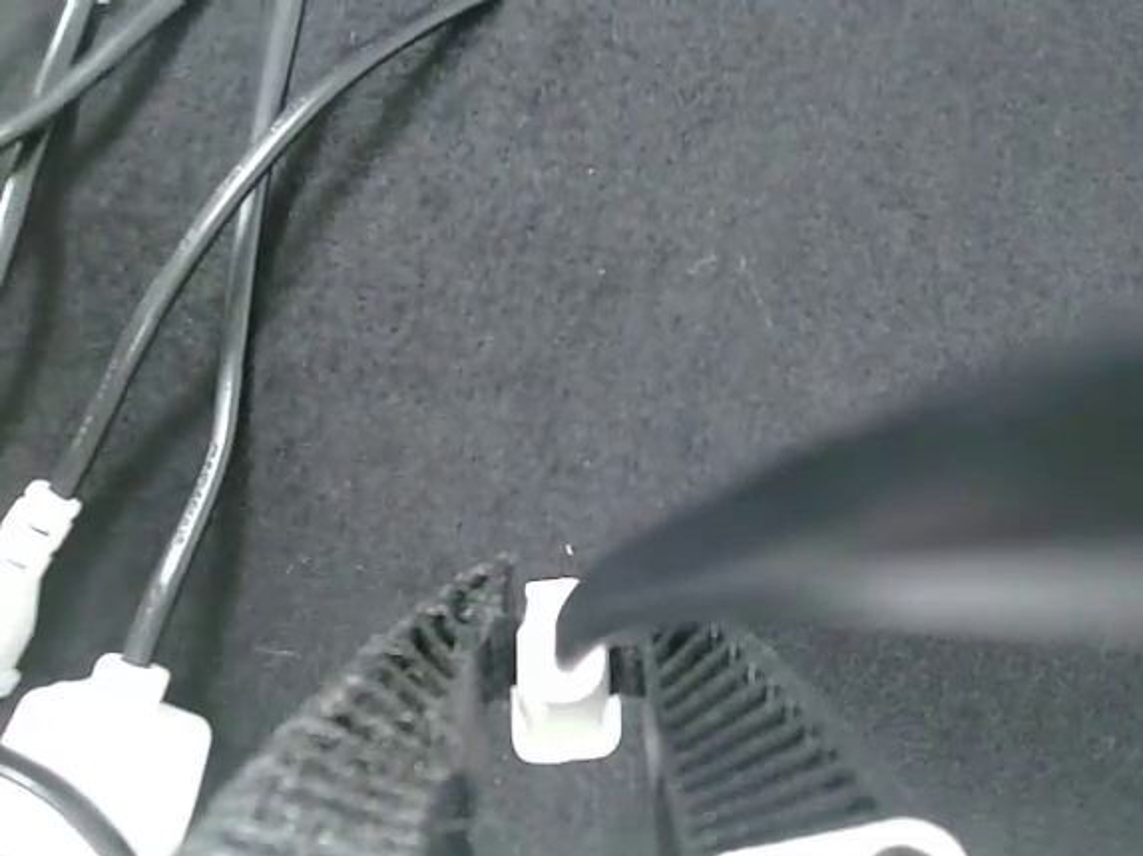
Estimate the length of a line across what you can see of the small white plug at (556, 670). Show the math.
True span ≈ 1.2 cm
Edge pixels: (516, 670), (608, 670)
Span in pixels = 608 - 516 = 92 px
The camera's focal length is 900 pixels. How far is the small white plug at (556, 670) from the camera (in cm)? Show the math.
Depth = focal length · true span / span in pixels = 900 · 1.2 / 92 = 11.7 cm
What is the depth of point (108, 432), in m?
0.172
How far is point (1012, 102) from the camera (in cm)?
16.8
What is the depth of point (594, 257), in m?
0.170
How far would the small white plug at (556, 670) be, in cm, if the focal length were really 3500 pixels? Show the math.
Depth = focal length · true span / span in pixels = 3500 · 1.2 / 92 = 45.7 cm
